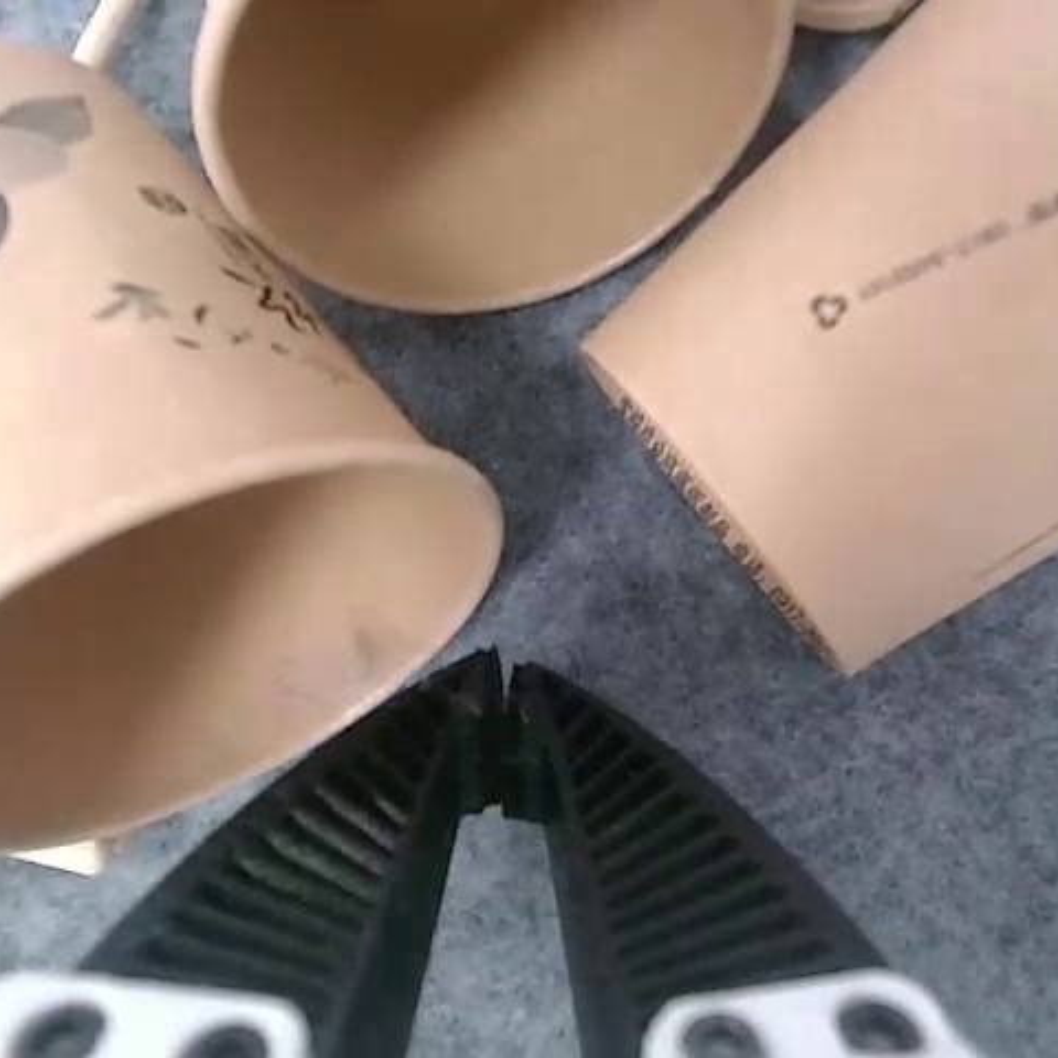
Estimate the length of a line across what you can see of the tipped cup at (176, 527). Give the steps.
True size ≈ 8.8 cm
Edges: (176, 150), (176, 810)
Apparent size = 810 - 150 = 660 px
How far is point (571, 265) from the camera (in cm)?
16.0
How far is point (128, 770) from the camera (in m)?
0.133
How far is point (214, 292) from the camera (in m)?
0.108
